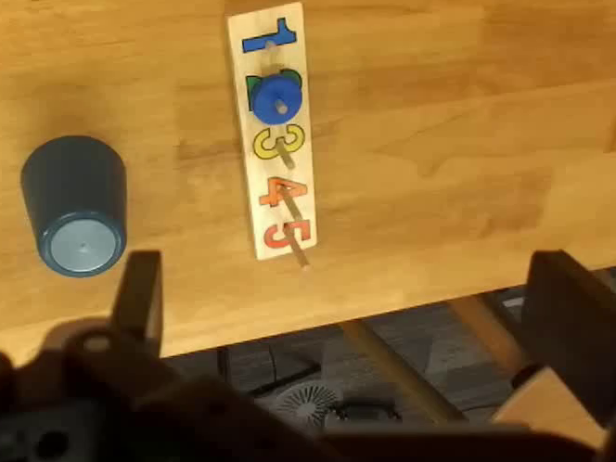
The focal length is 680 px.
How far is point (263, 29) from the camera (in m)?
0.472
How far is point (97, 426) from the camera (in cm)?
11.1
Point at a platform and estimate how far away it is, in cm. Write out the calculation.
Position in the image: (266, 166)
Edges: (241, 134), (310, 127)
Span in the image = √((310 - 241)² + (134 - 127)²) = 69 px
Real span ≈ 5.4 cm
Depth = focal length × real span / span in the image = 680 × 5.4 / 69 = 53.2 cm
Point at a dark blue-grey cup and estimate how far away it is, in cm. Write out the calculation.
Position in the image: (76, 187)
Edges: (25, 207), (127, 205)
Span in the image = √((127 - 25)² + (207 - 205)²) = 102 px
Real span ≈ 6.8 cm
Depth = focal length × real span / span in the image = 680 × 6.8 / 102 = 45.3 cm
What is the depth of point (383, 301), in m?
0.650
